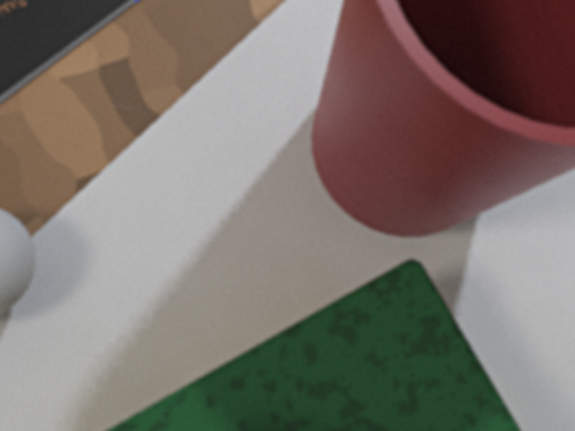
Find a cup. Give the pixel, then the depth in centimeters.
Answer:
[513,13], 22.2 centimeters

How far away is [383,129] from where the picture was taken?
0.185m

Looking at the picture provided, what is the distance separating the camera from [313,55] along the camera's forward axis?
255mm

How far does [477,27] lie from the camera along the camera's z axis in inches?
9.14

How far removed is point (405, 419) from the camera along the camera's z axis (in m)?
0.192

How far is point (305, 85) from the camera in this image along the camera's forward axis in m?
0.252
